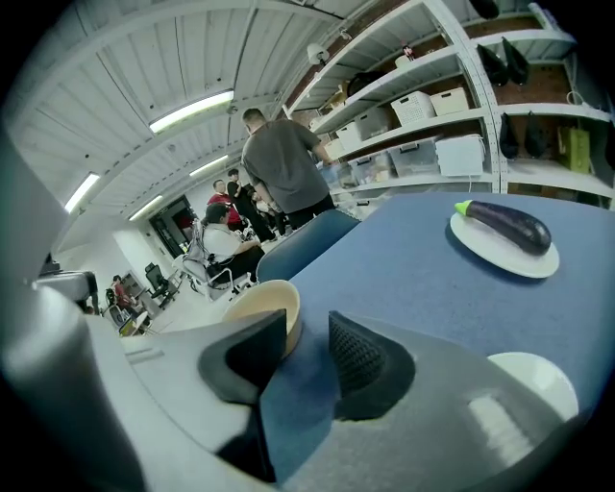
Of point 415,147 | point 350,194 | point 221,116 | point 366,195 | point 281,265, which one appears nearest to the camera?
point 281,265

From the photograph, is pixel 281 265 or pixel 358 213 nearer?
pixel 281 265

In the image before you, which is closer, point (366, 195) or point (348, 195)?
point (366, 195)

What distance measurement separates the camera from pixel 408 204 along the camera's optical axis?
315 mm

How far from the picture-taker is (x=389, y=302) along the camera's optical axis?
14.7cm

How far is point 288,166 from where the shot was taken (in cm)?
101.1

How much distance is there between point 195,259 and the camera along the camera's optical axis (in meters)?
1.273

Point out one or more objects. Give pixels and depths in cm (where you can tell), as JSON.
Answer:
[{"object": "tan bowl", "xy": [265, 306], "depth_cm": 20.2}, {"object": "empty white plate", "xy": [533, 378]}, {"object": "dark eggplant", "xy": [511, 226]}]

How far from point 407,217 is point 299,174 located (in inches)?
36.65

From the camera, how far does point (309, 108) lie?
1627 millimetres

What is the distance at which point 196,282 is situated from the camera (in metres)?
2.176

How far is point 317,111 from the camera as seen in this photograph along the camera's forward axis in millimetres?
1818

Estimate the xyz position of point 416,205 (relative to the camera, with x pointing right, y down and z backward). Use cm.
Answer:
(25.7, -8.8, -29.5)

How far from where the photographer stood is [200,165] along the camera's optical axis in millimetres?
3286

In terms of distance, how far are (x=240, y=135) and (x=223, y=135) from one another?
0.678 metres

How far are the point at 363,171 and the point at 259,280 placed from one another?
1.470 metres

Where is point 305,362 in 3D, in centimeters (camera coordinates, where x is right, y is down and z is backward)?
(-0.3, 12.8, -12.9)

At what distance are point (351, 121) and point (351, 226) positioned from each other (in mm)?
2027
